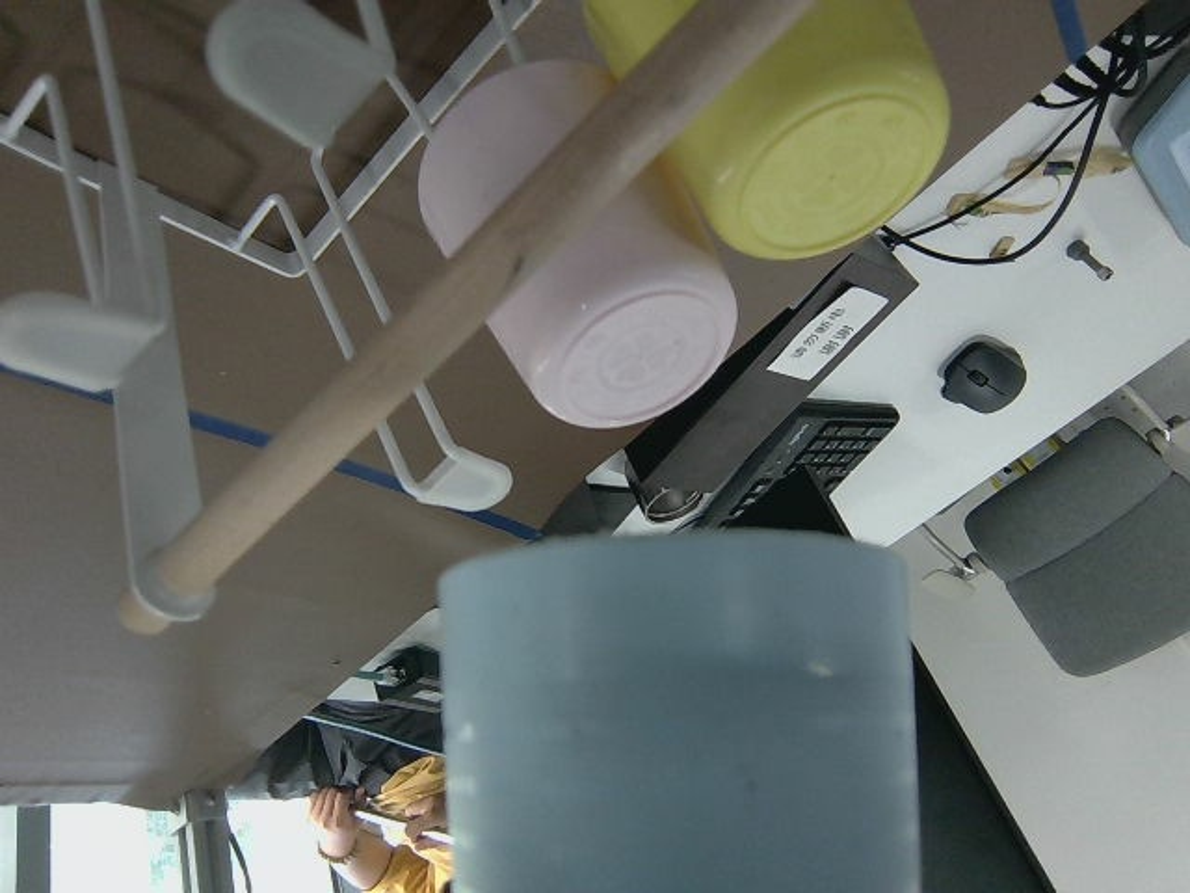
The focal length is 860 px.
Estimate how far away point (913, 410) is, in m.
0.860
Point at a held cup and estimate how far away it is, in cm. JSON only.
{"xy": [677, 706], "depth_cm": 10.0}
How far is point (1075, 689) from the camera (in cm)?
203.6
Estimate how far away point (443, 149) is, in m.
0.230
